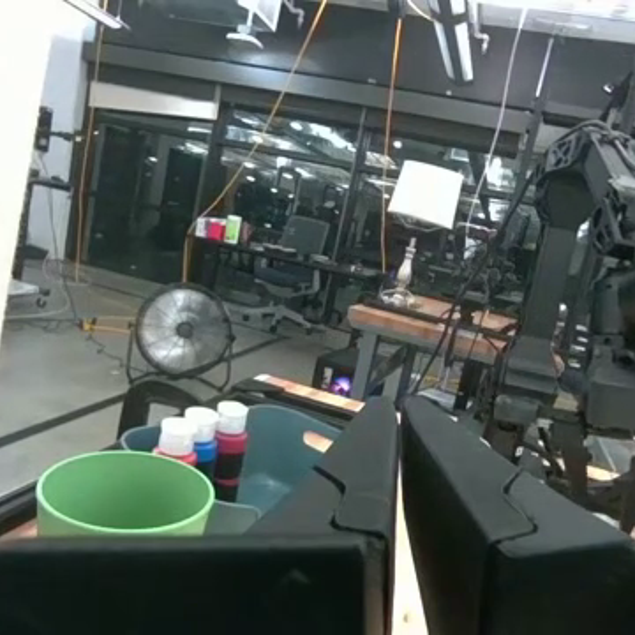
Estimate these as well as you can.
Robot, how far forward along the approach axis is the bottle at [179, 429] from your fingertips? (in inches) Use a full sentence.
Along the tool axis, the bottle at [179, 429] sits beyond the tool tip by 11.7 inches.
Vertically, in the gripper's view, how far is the bottle at [179, 429] from the jaws' center line? (in inches) Use a full sentence.
In the end effector frame, the vertical misalignment between the approach axis and the bottle at [179, 429] is 7.0 inches down.
I need to center on the bottle at [179, 429]. Shift left or right? Use a full sentence.
To line up with the bottle at [179, 429], the gripper must shift left.
